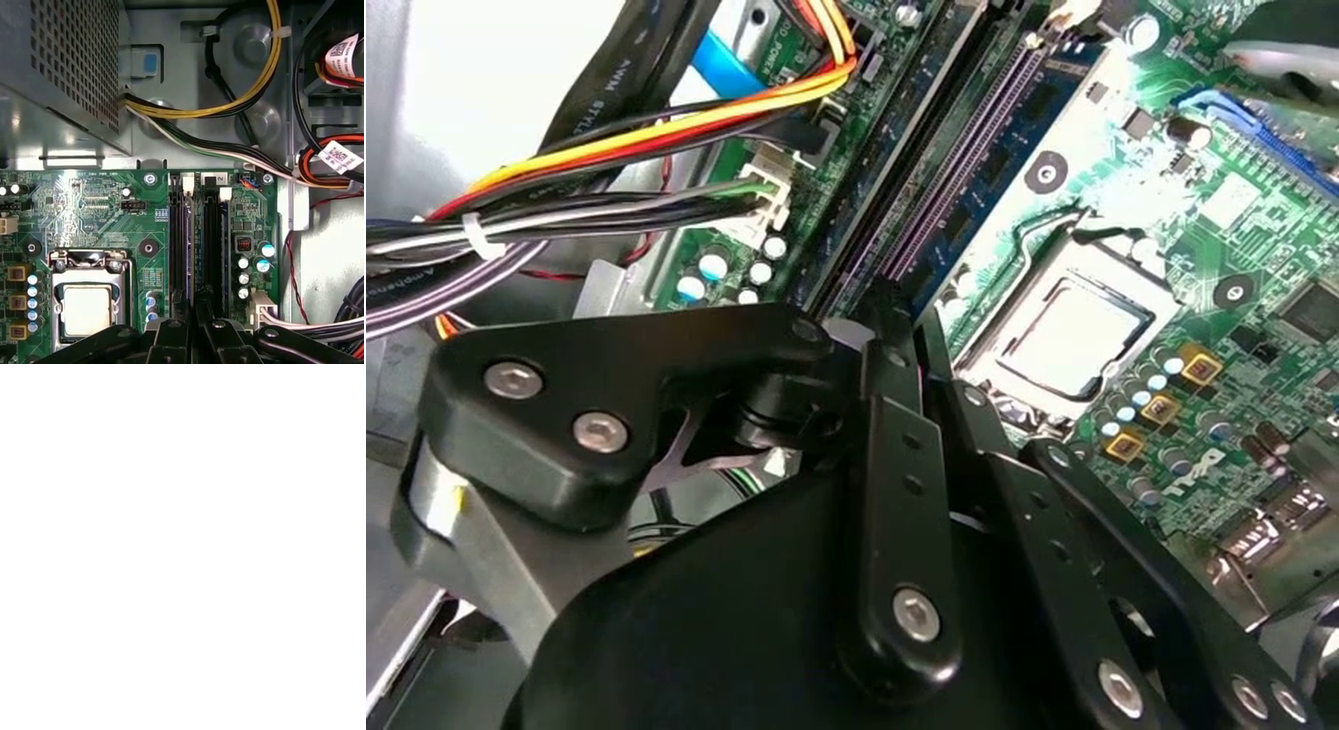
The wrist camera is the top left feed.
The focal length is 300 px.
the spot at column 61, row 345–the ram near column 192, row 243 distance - 10.4 centimeters
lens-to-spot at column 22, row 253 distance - 18.7 centimeters
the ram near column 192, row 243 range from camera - 17.3 centimeters
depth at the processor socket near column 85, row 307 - 18.1 centimeters
